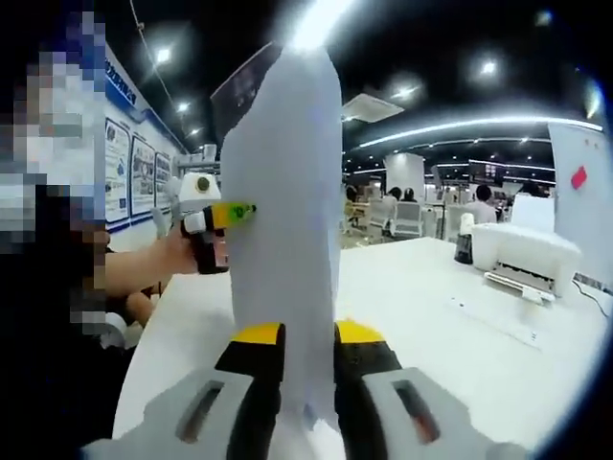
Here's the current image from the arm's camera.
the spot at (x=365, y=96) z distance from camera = 236.9 centimeters
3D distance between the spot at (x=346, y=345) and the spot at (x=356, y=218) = 468.6 centimeters
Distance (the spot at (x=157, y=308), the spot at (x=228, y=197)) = 31.2 centimeters
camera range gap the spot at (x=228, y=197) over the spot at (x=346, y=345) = 12.6 centimeters
